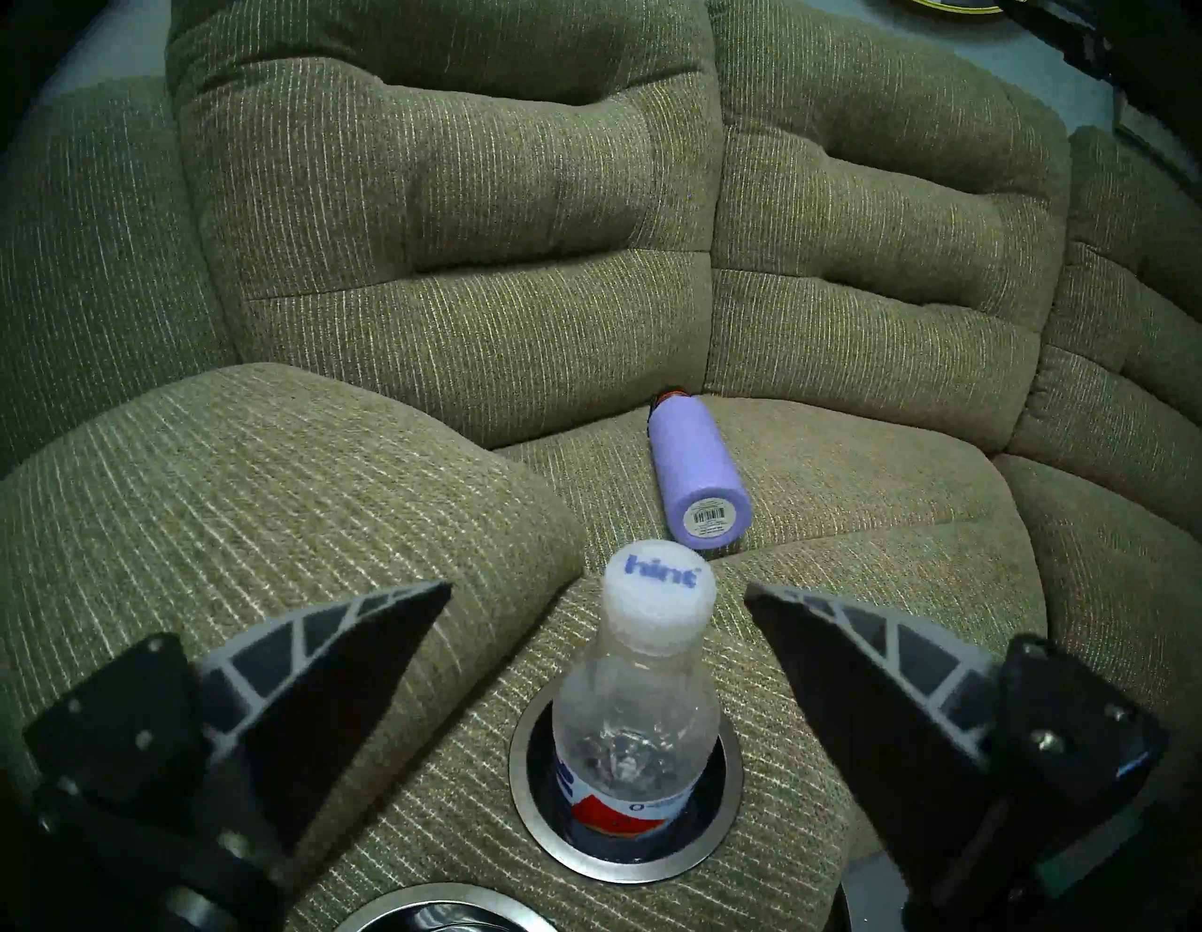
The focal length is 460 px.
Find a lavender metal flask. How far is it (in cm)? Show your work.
Position in the image: (698, 482)
Endpoints: (656, 479), (733, 461)
Span in pixels = sqrt((733 - 656)^2 + (479 - 461)^2) = 79 px
True span: about 7.0 cm
Depth = focal length * true span / span in pixels = 460 * 7.0 / 79 = 40.8 cm
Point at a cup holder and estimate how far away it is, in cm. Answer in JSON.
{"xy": [712, 821], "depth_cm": 17.9}
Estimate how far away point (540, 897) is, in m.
0.152
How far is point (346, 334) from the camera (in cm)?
41.3
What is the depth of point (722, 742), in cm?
20.9
